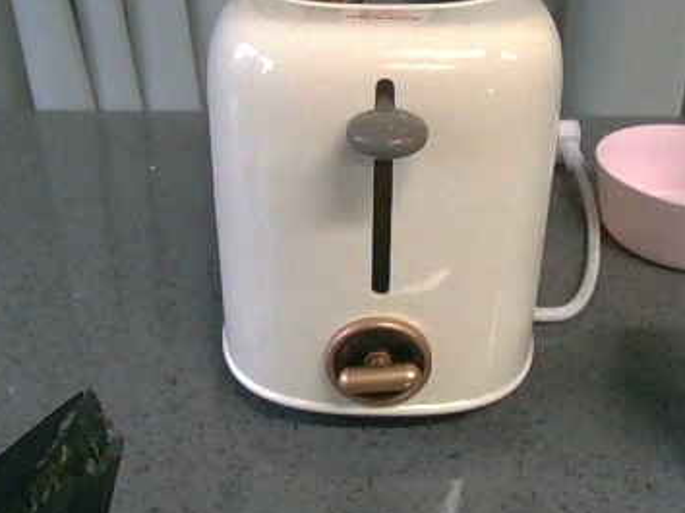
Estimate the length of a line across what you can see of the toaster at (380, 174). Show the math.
True size ≈ 12.1 cm
Edges: (213, 174), (552, 174)
Size in the image = 552 − 213 = 339 px
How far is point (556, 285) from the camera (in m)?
0.408
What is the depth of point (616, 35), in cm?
60.3
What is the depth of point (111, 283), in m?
0.413
